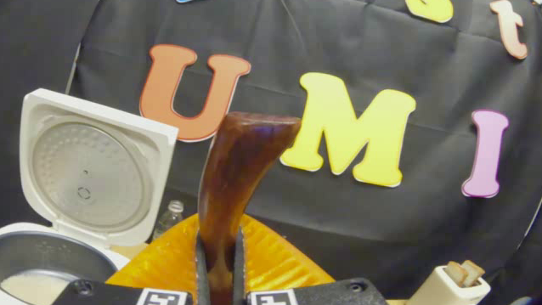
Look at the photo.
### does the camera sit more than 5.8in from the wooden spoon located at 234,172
No

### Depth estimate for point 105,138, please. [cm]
Its depth is about 28.9cm.

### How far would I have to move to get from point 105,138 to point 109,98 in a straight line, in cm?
My estimate is 54.2cm.

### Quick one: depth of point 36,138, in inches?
I'd estimate 10.4in.

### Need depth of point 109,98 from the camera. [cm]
71.6cm.

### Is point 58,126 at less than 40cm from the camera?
Yes

